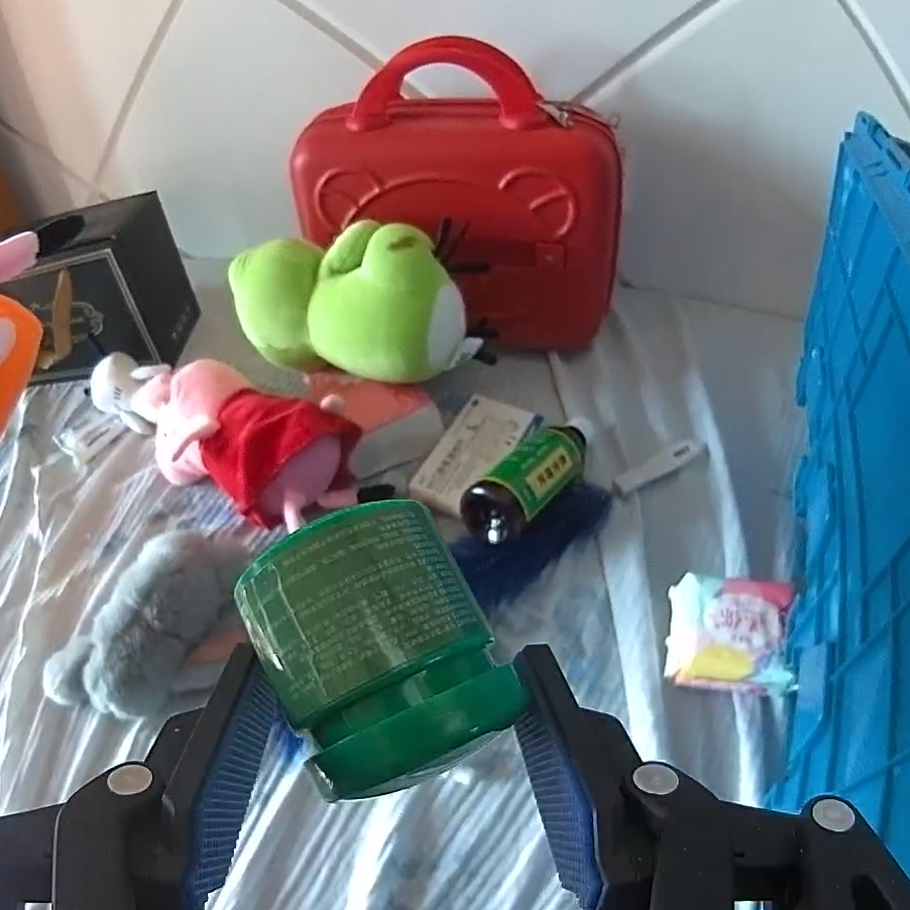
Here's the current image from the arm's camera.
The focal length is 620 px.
> If someone denied that the green jar is nearer the camera than the grey furry toy, would they be wrong or right?
wrong
> If the green jar tows the grey furry toy behind it, which way is the pair heading in the image, left or right?
right
> Suppose the grey furry toy is moved to where the green jar now sits. Which way does it go in the image, right or left?
right
> If the arm drove the camera straight at either of the green jar or the grey furry toy at the same speed, which would leave more time to stop before impact?
the grey furry toy
